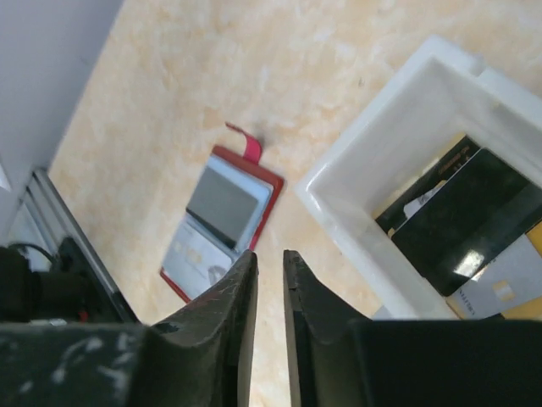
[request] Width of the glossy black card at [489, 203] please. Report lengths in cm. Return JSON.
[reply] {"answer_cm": 5.3}
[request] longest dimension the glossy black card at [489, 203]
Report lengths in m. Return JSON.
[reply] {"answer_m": 0.086}
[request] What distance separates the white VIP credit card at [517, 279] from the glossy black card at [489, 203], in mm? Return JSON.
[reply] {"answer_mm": 47}
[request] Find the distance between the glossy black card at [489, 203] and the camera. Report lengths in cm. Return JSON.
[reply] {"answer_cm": 22.7}
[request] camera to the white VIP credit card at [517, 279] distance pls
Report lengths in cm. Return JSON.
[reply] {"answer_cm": 21.3}
